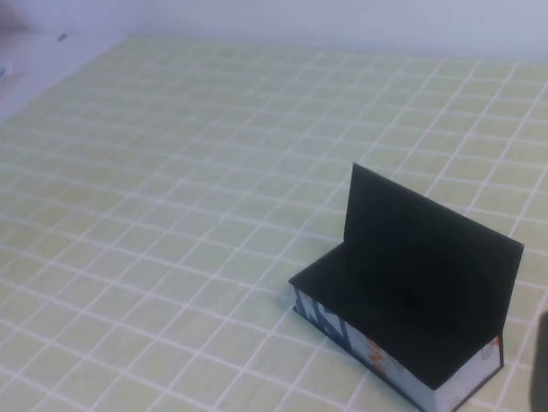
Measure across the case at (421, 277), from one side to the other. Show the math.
True span ≈ 12.9 cm
Edge pixels: (371, 368), (457, 213)
Span in pixels = √((457 - 371)² + (368 - 213)²) = 177 px
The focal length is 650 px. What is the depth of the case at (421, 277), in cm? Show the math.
Distance = focal length × true span / span in pixels = 650 × 12.9 / 177 = 47.4 cm
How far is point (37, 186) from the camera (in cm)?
80.3
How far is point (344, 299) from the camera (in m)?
0.49
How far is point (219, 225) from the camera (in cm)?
66.5
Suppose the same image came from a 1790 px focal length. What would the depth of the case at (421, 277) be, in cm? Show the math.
Distance = focal length × true span / span in pixels = 1790 × 12.9 / 177 = 130.5 cm
